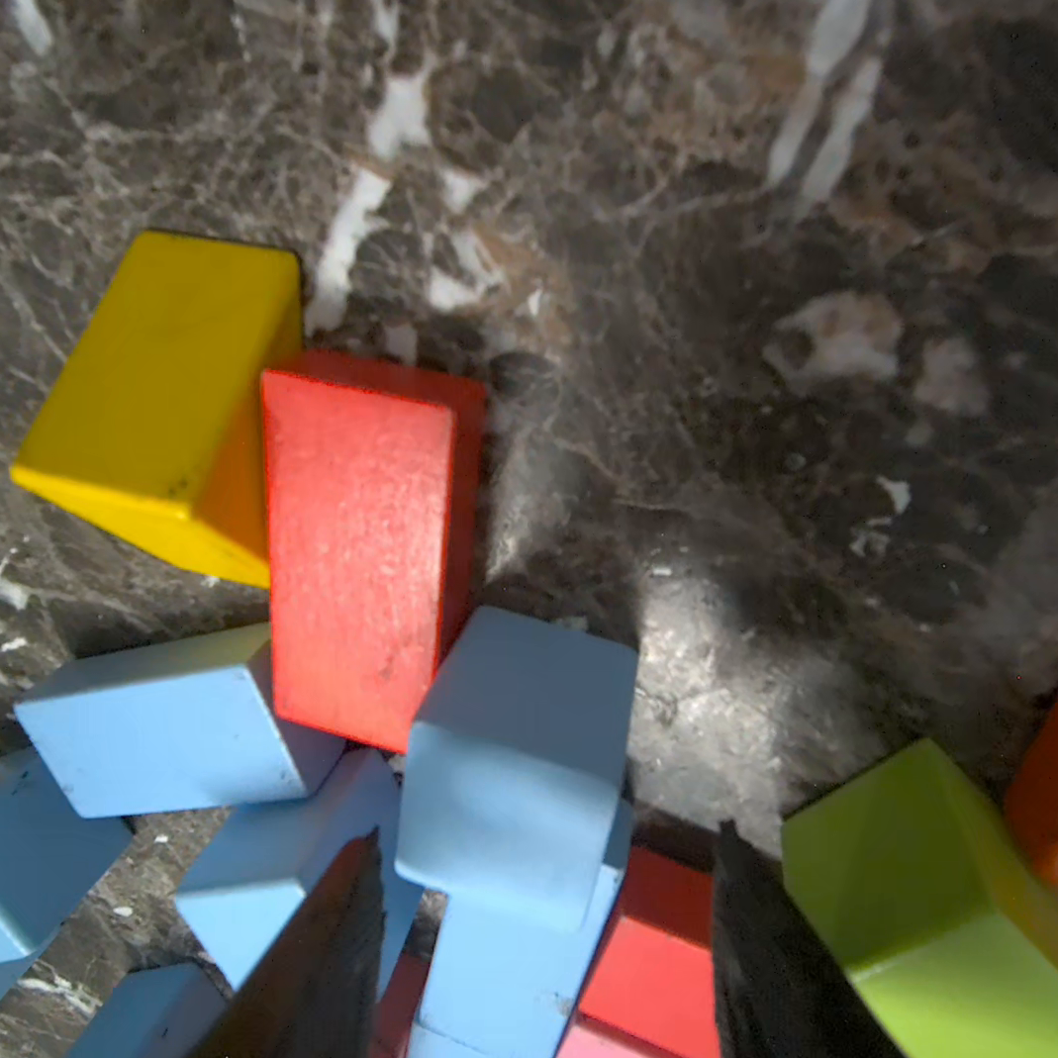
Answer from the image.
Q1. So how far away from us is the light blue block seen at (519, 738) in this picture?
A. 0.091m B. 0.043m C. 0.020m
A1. A

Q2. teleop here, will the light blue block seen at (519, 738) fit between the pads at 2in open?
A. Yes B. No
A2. A

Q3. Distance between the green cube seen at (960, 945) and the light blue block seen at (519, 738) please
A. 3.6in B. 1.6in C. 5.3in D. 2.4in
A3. D

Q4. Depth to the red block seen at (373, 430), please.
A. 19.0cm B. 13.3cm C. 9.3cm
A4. C

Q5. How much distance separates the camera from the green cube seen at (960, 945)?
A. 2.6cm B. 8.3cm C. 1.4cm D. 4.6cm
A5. B

